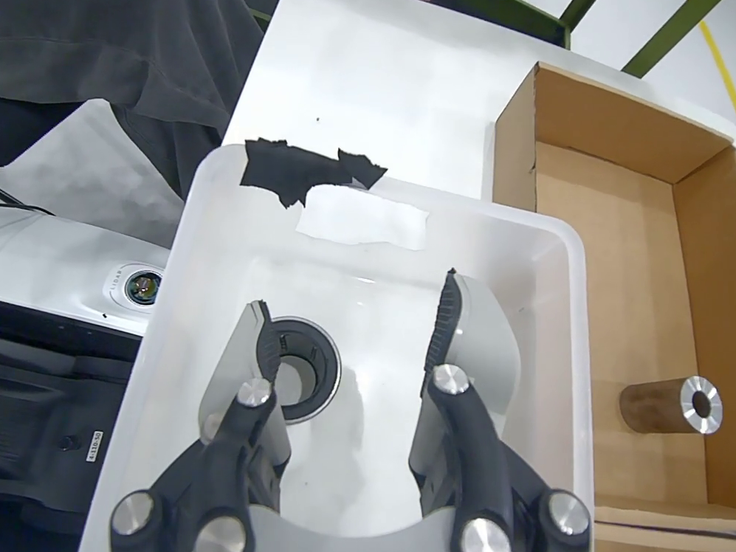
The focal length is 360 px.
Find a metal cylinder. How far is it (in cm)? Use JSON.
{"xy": [672, 407], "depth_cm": 23.1}
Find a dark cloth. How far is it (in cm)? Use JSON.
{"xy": [57, 23], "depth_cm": 30.9}
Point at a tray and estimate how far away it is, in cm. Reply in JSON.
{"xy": [204, 185], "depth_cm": 16.1}
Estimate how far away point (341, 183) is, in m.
0.179
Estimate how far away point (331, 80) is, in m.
0.324
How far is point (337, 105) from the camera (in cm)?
31.6
